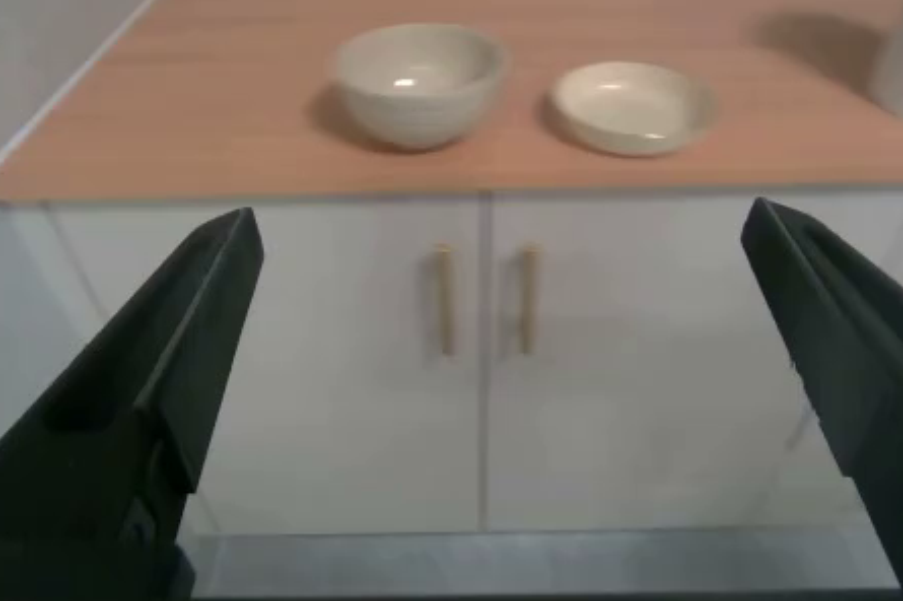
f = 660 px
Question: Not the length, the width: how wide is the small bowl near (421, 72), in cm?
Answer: The real-world width of the small bowl near (421, 72) is close to 12.6 centimetres.

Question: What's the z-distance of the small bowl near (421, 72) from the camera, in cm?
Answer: In this image, the depth of the small bowl near (421, 72) is roughly 61.0 centimetres.

